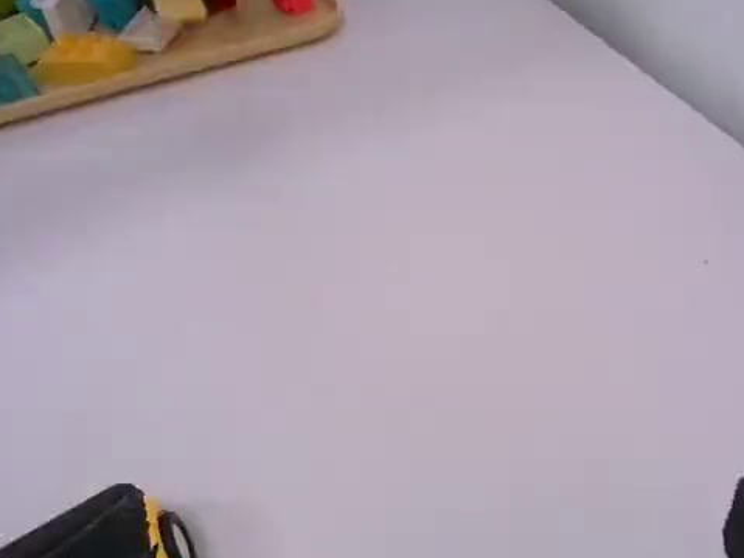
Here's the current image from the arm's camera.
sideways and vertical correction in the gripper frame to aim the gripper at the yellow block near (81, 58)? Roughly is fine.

In the gripper's own frame, pointing the fingers straight at the yellow block near (81, 58) calls for a shift of 25 cm to the left and 4 cm up.

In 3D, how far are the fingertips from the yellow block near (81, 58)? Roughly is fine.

The gap between the jaw tips and the yellow block near (81, 58) is about 45 cm.

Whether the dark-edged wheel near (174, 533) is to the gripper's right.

Nope

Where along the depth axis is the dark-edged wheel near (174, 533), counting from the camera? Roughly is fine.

In camera coordinates, the dark-edged wheel near (174, 533) has a depth of 22 cm.

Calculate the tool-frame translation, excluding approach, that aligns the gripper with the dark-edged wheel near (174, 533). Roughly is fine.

The in-plane displacement from the gripper axis to the dark-edged wheel near (174, 533) amounts to 10 cm to the left and 10 cm down.

